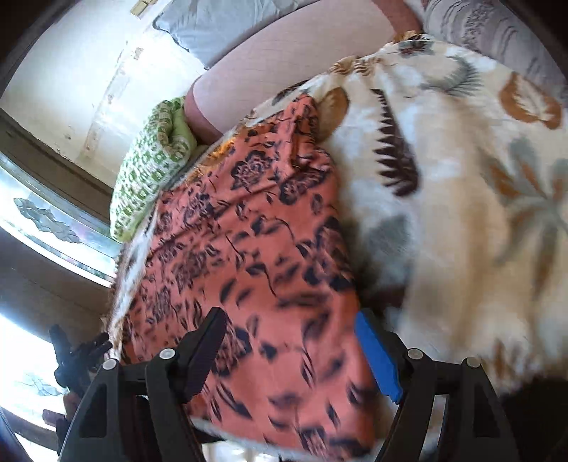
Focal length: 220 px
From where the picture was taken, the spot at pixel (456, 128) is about 115 mm away.
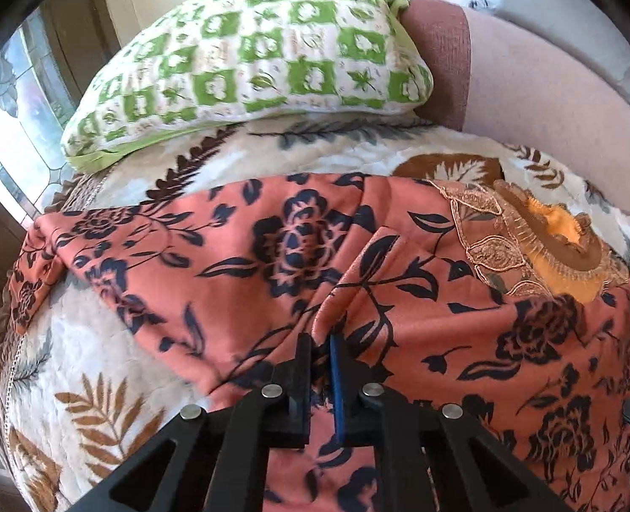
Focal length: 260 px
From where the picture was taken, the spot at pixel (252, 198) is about 183 mm away.
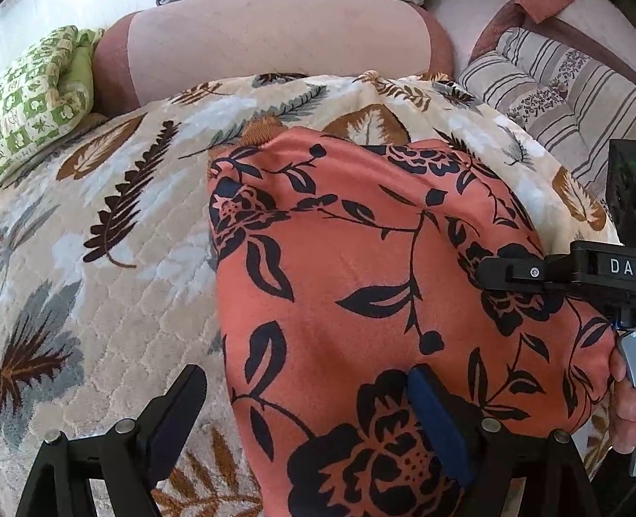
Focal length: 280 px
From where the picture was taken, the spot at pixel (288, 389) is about 93 mm away.
